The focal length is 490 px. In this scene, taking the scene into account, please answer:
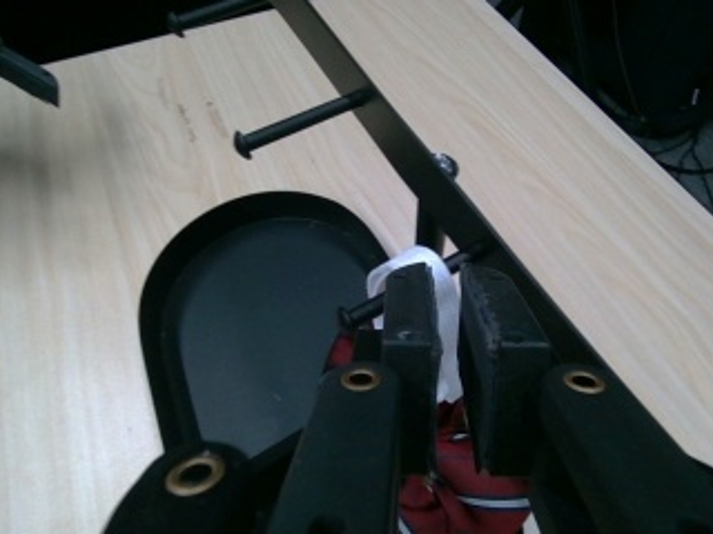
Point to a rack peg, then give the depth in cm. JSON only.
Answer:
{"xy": [364, 312], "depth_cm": 9.8}

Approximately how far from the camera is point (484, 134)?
404 mm

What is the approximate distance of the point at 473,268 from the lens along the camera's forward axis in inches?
3.82

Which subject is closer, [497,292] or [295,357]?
[497,292]

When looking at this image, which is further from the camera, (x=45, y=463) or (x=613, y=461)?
(x=45, y=463)

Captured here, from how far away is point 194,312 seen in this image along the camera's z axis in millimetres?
327

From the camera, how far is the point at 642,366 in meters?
0.291

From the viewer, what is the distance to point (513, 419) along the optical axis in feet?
0.236

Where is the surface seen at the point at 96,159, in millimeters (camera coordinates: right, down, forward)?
(-211, -88, 412)

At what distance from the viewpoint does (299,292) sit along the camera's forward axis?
1.080 ft

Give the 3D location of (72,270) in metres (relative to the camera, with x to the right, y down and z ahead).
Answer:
(-0.197, 0.002, 0.354)

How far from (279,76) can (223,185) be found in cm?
13.7

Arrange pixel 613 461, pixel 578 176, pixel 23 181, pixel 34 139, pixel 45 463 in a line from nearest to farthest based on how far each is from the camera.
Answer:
pixel 613 461
pixel 45 463
pixel 578 176
pixel 23 181
pixel 34 139

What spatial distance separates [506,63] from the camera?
0.453 metres

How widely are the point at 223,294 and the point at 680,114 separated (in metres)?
1.470

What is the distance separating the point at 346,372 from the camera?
0.230ft

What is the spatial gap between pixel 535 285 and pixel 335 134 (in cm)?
34.5

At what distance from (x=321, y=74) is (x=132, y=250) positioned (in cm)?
23.2
